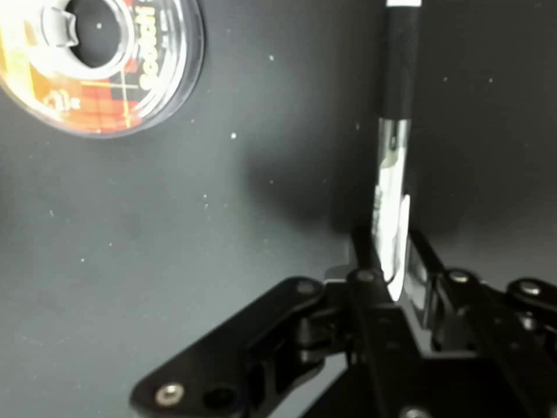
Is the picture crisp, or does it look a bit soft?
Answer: It looks a bit soft and blurry, without much fine detail.
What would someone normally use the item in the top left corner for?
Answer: Sticking things together
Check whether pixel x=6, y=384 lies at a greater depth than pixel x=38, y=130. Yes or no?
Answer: Yes
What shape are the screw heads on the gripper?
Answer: Round
